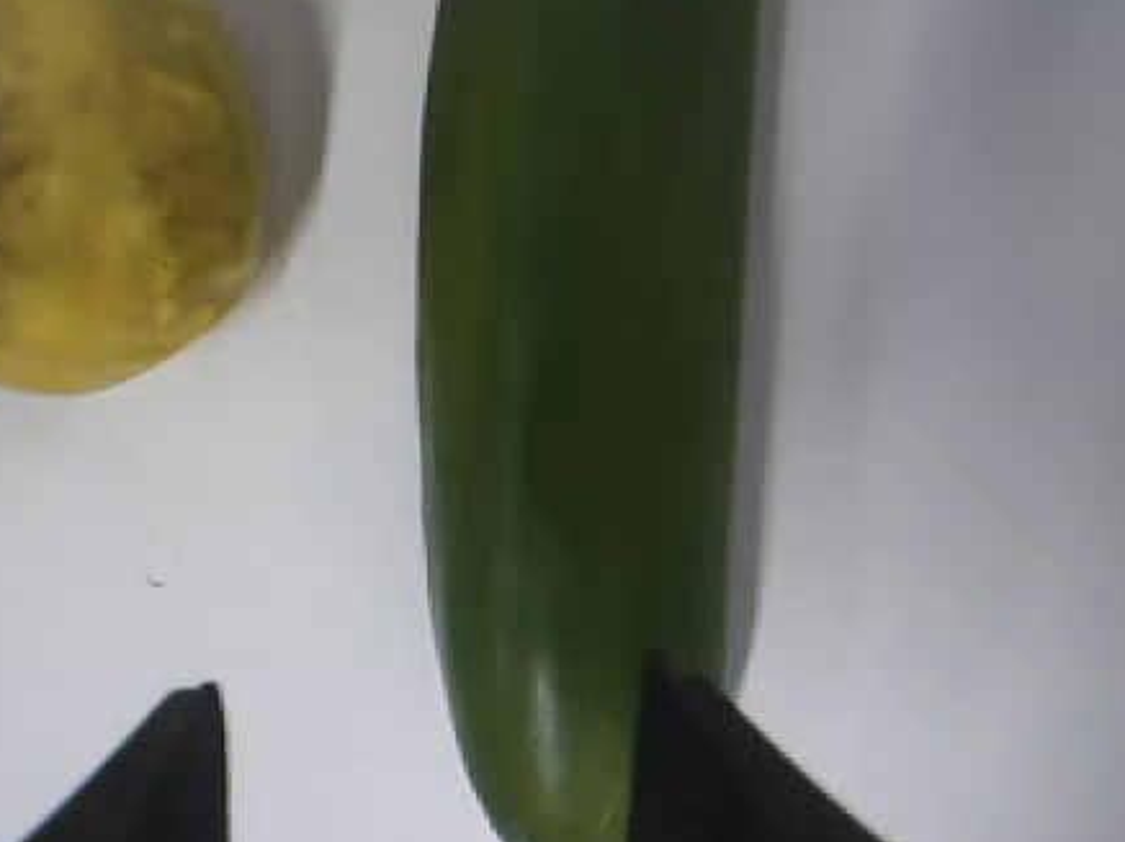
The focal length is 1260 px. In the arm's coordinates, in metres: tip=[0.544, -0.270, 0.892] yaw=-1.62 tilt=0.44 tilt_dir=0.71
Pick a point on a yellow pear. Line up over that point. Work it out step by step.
Yellow pear: at (9, 166)
Going straight down, the gripper lands at: (550, 636)
Gap right in the image ≈ -0.070 m
Gap up in the image ≈ 0.064 m
Image right, in the arm's axes = (cos(yaw), sin(yaw)) = (cos(-1.62), sin(-1.62)) = (-0.049, -0.999)
Image up, in the arm's axes = (-sin(yaw), cos(yaw)) = (0.999, -0.049)
Move = gap right × image right + gap up × image up = -0.070 × (-0.049, -0.999) + 0.064 × (0.999, -0.049) = (0.067, 0.067) m
Target = tip + move = (0.544, -0.270) + (0.067, 0.067) = (0.611, -0.203) m
Distance to move = √(0.067² + 0.067²) = 0.095 m
Already lined up (within 0.02 m)? 0.095 ≥ 0.02, so no
